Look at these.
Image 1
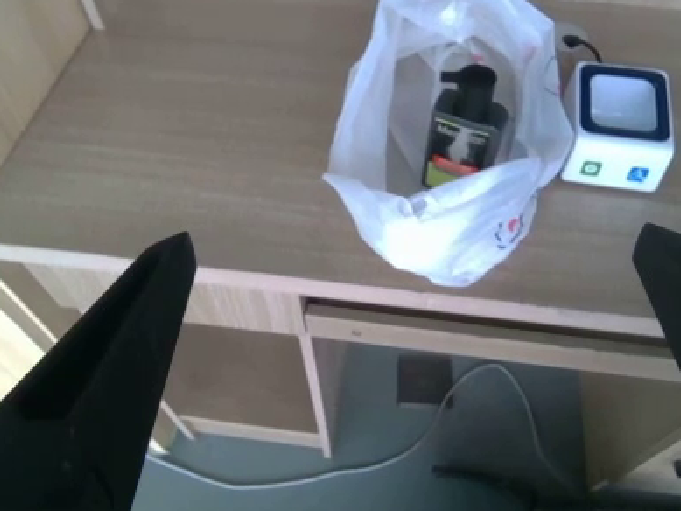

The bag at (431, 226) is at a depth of 17 in.
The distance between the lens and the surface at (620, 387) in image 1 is 39 in.
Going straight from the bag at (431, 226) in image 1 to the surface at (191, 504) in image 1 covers 35 in.
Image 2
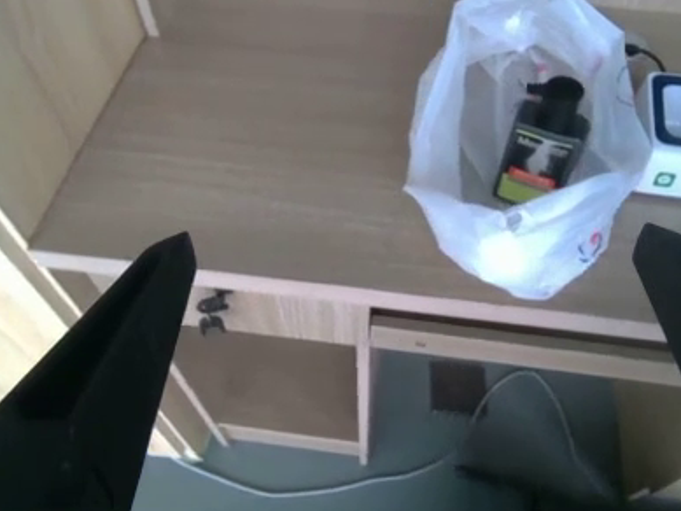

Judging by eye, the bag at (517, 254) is 17 in from the camera.
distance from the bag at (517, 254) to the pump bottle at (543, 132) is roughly 5 in
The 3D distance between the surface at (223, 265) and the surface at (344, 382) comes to 25 in.
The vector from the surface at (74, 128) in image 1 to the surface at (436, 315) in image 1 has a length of 17 in.
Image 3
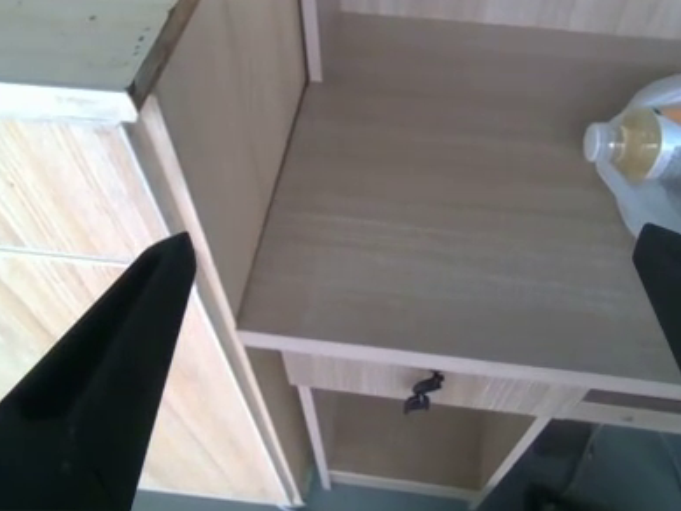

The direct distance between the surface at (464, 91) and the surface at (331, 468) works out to 26 in.
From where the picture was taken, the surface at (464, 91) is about 26 in away.
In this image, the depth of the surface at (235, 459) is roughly 31 in.
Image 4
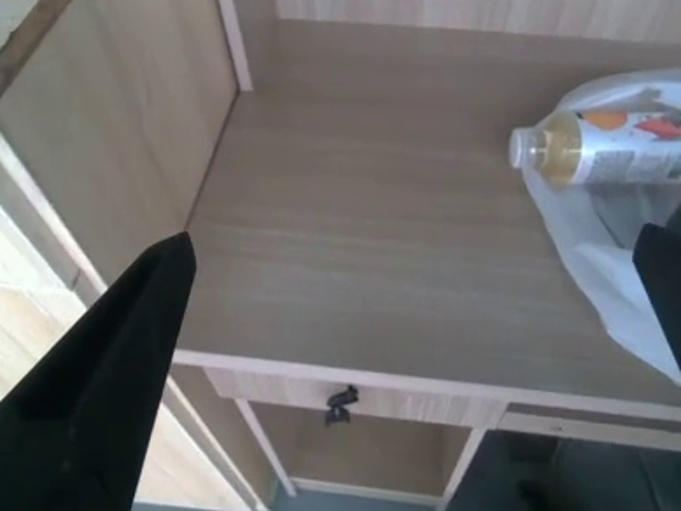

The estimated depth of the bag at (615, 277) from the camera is 17 in.
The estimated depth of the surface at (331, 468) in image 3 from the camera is 40 in.
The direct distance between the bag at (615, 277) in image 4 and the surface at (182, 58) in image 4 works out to 16 in.
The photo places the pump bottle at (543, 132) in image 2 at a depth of 19 in.
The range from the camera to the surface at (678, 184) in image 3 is 22 in.
